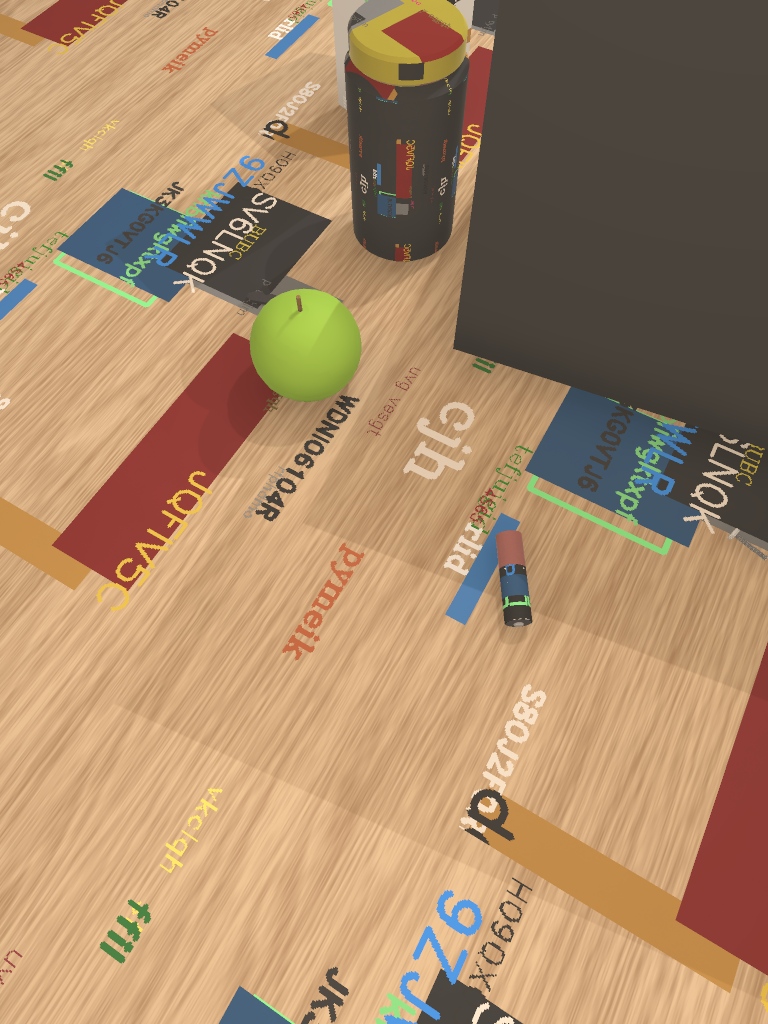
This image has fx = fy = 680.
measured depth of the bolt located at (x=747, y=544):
0.373 m
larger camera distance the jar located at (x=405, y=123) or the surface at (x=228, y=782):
the jar located at (x=405, y=123)
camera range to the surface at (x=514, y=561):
0.359 m
